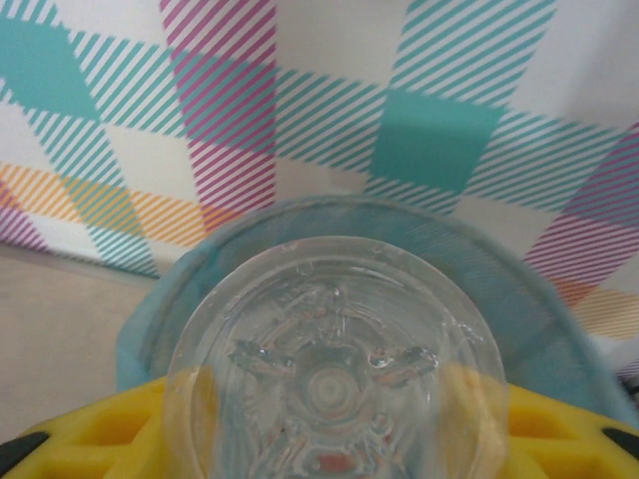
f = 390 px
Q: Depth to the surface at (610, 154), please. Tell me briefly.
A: Estimated at 11.7 inches.
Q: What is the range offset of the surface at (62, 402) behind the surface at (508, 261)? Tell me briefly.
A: About 6.9 inches.
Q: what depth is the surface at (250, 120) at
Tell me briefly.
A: About 13.5 inches.
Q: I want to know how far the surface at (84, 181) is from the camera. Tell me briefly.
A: Roughly 17.8 inches from the viewpoint.
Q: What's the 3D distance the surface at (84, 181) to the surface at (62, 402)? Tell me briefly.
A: Around 10.2 inches.
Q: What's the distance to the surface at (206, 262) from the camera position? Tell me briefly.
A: Its depth is about 9.9 inches.
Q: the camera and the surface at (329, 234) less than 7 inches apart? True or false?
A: False.
